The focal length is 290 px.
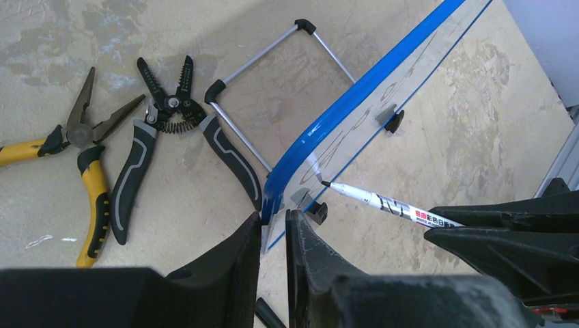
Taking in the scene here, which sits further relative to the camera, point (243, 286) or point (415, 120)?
point (415, 120)

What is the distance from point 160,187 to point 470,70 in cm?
45.8

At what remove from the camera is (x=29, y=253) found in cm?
22.1

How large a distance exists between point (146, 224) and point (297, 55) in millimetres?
232

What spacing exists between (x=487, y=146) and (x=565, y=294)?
310 millimetres

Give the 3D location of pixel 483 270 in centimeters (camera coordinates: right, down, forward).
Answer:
(13.3, 7.2, 20.3)

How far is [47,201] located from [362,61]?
35.0cm

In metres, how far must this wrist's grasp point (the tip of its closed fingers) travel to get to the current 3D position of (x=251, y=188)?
0.14

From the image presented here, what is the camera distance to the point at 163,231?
25.8 centimetres

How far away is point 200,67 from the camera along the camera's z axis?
0.942 ft

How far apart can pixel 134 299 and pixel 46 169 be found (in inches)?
10.55

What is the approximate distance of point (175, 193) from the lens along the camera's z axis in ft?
0.87

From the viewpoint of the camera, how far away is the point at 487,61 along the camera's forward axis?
0.46m

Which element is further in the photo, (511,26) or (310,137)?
(511,26)

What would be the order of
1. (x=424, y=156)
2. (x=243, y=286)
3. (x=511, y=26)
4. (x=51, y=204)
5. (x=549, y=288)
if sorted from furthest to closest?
(x=511, y=26)
(x=424, y=156)
(x=51, y=204)
(x=549, y=288)
(x=243, y=286)

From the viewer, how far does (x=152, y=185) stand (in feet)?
0.85

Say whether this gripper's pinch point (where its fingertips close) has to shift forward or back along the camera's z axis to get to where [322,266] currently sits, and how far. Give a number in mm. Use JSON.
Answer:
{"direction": "back", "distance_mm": 65}

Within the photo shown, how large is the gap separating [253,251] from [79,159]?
8.05 inches

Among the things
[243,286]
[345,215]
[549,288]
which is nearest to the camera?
[243,286]

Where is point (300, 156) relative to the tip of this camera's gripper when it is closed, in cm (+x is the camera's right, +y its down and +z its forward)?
(1.0, -2.7, -6.3)

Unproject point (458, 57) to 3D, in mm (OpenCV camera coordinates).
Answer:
(246, -163, 436)

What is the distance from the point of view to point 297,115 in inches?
12.66

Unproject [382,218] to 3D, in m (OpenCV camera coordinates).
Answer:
(0.104, 0.061, 0.348)

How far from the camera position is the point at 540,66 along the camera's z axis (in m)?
0.52

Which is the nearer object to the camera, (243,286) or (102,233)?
(243,286)

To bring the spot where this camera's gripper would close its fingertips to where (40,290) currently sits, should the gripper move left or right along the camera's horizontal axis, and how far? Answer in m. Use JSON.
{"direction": "left", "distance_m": 0.020}

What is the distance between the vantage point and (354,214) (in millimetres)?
335
